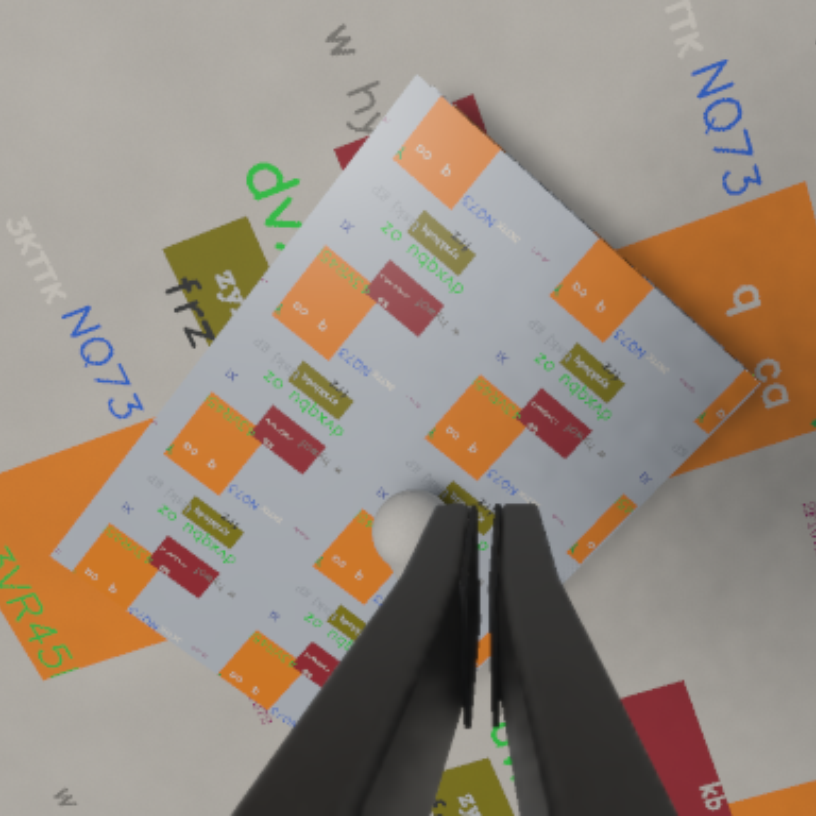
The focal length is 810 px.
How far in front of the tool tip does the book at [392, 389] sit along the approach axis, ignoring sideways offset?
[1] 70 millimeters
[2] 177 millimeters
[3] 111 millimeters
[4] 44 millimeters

[3]

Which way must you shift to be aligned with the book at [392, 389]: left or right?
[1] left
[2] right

[1]

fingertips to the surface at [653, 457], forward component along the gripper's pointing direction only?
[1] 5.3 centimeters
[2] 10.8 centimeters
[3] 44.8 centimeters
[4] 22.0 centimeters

[2]

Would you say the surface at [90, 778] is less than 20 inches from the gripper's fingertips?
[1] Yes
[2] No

[1]

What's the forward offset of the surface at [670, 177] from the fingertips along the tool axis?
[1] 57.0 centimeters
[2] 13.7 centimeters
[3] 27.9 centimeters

[2]

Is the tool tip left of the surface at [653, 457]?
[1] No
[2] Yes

[2]

